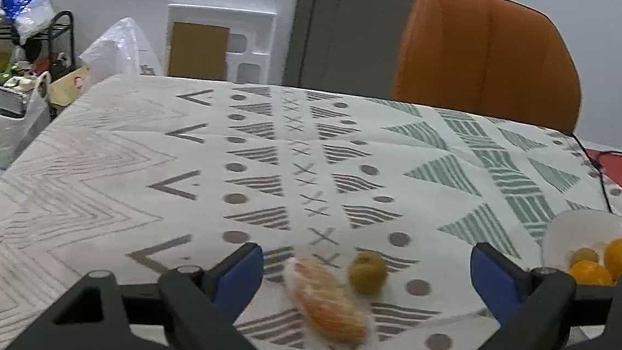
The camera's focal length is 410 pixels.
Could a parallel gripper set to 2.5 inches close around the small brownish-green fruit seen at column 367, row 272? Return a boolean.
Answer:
True
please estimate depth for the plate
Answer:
Approx. 13.0 inches.
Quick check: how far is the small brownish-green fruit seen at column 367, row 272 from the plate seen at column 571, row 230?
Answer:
Approx. 7.7 inches.
